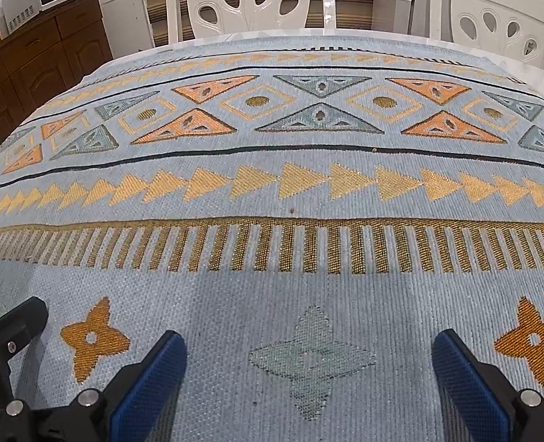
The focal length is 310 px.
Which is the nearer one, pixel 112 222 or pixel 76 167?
pixel 112 222

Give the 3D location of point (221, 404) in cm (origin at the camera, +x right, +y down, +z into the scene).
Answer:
(-2.0, 6.4, 9.4)

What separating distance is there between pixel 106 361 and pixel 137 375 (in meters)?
0.047

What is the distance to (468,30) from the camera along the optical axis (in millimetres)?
462

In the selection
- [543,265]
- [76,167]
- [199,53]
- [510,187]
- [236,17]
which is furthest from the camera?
[236,17]

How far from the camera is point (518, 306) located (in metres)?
0.101

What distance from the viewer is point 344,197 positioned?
15.4 cm

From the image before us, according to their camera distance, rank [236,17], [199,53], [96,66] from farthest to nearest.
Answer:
[96,66]
[236,17]
[199,53]

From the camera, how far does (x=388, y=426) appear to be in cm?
8.1

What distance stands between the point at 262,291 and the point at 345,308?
0.113ft

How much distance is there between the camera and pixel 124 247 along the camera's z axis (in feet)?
0.488

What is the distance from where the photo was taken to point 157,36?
5.096 ft

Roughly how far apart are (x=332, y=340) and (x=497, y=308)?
7.6cm

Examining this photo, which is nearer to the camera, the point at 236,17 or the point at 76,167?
the point at 76,167

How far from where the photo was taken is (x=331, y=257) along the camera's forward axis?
0.131 m

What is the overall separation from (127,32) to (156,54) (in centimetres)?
156.2

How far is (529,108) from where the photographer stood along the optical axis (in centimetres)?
21.2

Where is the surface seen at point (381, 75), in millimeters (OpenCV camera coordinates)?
(97, -137, 248)

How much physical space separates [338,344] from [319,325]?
0.035 feet

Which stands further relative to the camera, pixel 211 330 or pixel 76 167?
pixel 76 167

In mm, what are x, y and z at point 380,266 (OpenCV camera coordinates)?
(46, 19, 125)

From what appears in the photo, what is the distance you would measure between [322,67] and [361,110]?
0.086 meters

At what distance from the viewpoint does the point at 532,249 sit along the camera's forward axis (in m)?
0.118
